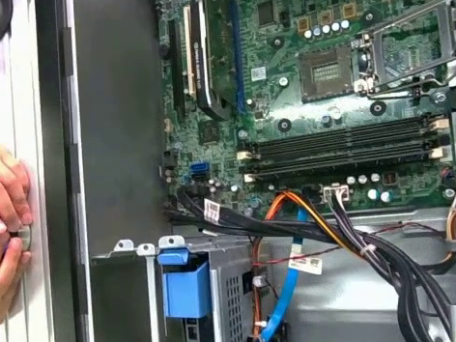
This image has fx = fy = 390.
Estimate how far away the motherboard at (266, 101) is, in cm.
33.8
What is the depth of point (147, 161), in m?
0.349
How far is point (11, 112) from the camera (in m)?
0.516
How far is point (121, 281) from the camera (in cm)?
30.7
